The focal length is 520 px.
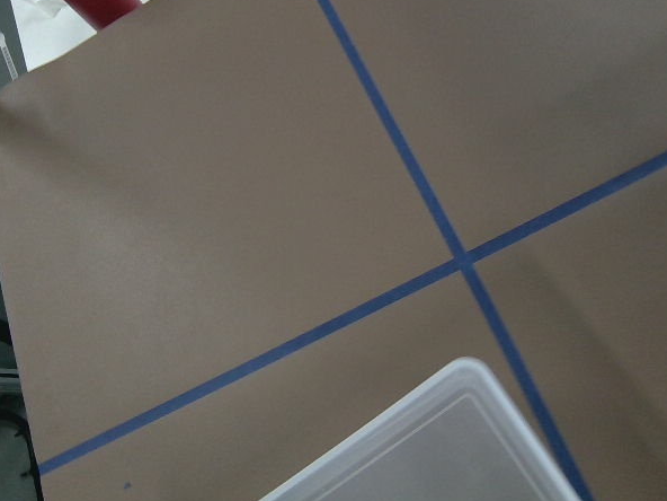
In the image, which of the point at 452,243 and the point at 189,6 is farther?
the point at 189,6

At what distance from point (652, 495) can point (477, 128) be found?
1.010 feet

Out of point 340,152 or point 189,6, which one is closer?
point 340,152

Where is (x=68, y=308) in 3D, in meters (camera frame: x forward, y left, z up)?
(0.503, 0.253, -0.055)

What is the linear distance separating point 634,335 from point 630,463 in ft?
0.299

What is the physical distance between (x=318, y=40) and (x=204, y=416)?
1.186 feet

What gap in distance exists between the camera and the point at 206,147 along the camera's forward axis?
50.6 cm

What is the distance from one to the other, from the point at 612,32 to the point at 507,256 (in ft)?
0.705

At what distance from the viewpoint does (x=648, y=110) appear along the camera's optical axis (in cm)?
42.0

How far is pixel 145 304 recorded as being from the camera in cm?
48.5

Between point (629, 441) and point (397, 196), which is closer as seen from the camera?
point (629, 441)

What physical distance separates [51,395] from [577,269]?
18.66 inches

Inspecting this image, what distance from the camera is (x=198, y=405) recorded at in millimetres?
454

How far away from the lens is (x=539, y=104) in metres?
0.442

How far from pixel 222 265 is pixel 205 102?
0.167 metres

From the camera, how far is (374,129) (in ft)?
1.545

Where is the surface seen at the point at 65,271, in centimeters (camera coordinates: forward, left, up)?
(51.2, 26.0, -2.0)

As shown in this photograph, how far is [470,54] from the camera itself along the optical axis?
46.5 cm

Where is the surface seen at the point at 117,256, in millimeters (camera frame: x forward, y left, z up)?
(503, 206, -6)

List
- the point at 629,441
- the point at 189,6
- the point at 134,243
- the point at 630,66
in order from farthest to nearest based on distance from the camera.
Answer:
the point at 189,6 > the point at 134,243 > the point at 630,66 > the point at 629,441

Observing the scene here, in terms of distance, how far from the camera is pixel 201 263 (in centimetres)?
48.1

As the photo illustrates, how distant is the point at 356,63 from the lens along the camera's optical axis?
489 mm

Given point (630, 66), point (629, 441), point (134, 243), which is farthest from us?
point (134, 243)
